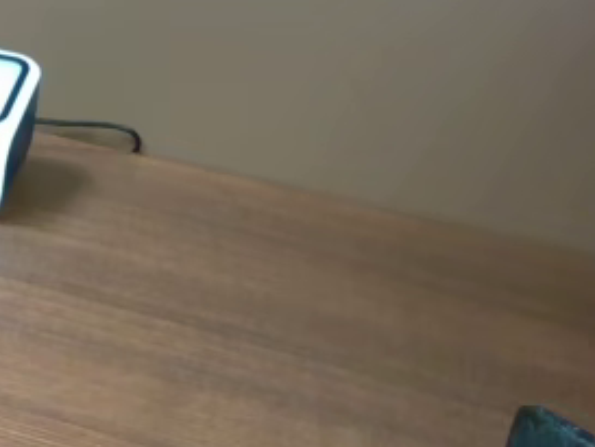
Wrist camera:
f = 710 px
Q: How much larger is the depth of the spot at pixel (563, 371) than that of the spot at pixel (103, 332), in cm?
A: 9.3 cm
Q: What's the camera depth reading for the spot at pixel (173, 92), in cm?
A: 60.1 cm
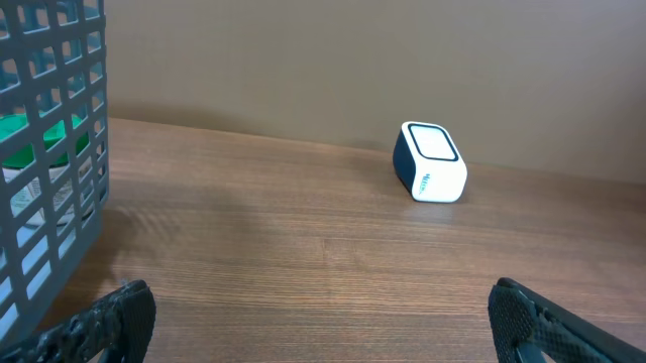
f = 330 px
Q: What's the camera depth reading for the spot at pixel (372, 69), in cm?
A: 57.3 cm
